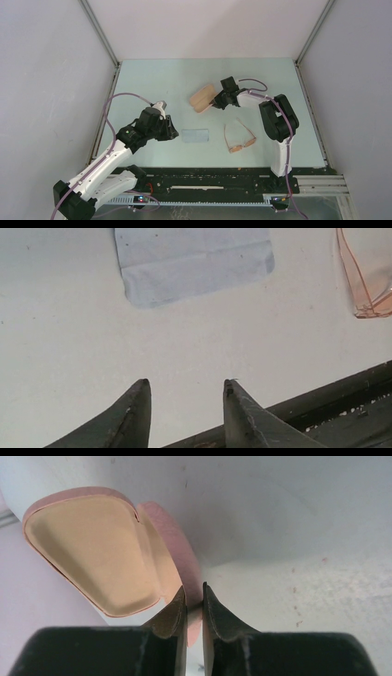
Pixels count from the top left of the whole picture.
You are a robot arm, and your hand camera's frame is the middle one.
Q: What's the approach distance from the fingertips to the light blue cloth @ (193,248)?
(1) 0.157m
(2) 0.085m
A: 1
